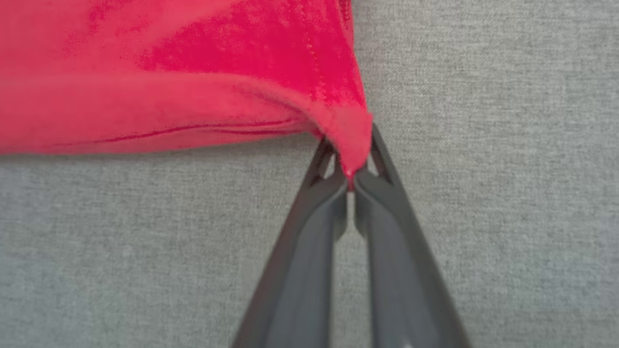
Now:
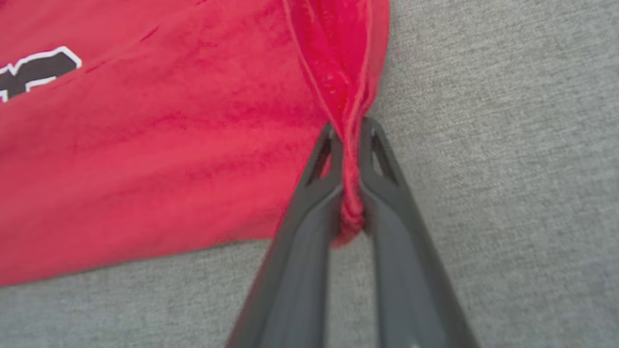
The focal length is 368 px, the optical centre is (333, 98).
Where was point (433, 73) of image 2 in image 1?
[424, 36]
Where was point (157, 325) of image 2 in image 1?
[135, 183]
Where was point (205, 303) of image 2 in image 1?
[183, 174]
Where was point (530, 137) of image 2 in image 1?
[483, 109]
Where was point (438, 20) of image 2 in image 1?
out of view
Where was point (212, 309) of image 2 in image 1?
[189, 180]
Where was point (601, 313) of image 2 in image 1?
[492, 246]
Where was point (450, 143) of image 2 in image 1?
[421, 96]
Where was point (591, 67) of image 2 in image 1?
[548, 67]
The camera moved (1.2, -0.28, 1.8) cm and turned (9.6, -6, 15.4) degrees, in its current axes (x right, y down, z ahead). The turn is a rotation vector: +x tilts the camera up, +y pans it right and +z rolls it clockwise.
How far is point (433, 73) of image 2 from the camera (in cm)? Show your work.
In image 1: (424, 36)
Lens distortion: small
Without the rotation = (424, 36) rotated by (-9.6, 6, -15.4) degrees = (452, 69)
Parallax in x = 452 - 433 = 19 px
Pixels from centre = 452 - 333 = 119 px
Depth = (focal length * move right - pixels from centre * move ahead) / parallax = (368 * 1.2 - 119 * 1.8) / 19 = (441.6 - 214.2) / 19 = 227.4 / 19 = 12.0 cm
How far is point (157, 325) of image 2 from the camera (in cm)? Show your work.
In image 1: (135, 183)
Lens distortion: small
Without the rotation = (135, 183) rotated by (-9.6, 6, -15.4) degrees = (209, 291)
Parallax in x = 209 - 157 = 52 px
Pixels from centre = 209 - 333 = -124 px
Depth = (focal length * move right - pixels from centre * move ahead) / parallax = (368 * 1.2 - (-124) * 1.8) / 52 = (441.6 - (-223.2)) / 52 = 664.8 / 52 = 12.8 cm
